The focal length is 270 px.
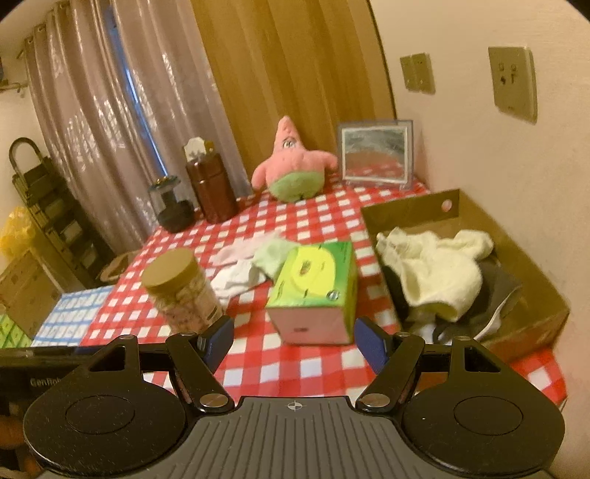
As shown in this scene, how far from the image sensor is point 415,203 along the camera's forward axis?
477 mm

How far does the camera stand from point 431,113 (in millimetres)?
478

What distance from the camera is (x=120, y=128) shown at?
4.816 feet

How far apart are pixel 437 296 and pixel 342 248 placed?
0.151 m

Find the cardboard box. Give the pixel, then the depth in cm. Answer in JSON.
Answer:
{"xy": [531, 265], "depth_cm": 26.3}

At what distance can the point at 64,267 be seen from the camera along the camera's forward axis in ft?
5.246

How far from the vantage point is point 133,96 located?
136.0 cm

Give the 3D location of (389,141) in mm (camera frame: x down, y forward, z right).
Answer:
(-280, 608, 235)

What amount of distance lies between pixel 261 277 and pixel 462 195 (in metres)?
0.415

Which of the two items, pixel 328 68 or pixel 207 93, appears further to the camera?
pixel 207 93

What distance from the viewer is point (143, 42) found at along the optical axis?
115.0cm

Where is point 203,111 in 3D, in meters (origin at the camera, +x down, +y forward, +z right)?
(-0.890, 1.470, -0.561)

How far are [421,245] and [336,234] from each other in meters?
0.212

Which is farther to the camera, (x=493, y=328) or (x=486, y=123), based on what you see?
(x=486, y=123)

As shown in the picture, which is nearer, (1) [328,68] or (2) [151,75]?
(1) [328,68]

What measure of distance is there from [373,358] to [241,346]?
310mm

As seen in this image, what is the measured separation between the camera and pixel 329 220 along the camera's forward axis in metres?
0.614

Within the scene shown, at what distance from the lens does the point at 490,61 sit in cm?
21.6
